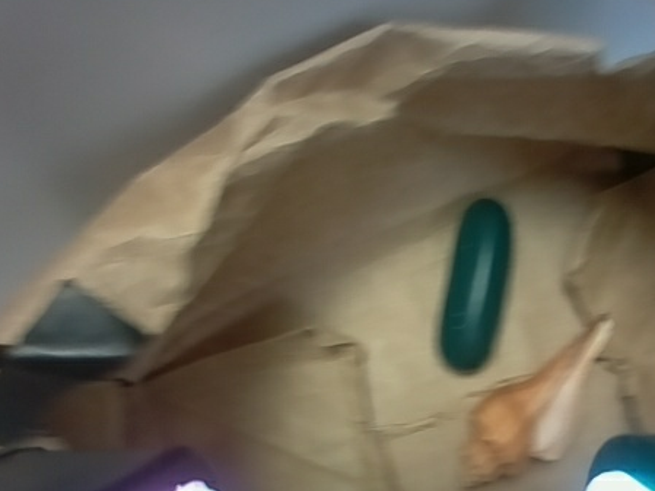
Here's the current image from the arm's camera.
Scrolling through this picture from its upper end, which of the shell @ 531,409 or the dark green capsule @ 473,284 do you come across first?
the dark green capsule

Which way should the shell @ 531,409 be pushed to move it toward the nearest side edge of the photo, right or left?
right

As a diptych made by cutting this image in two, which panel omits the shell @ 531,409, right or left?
left

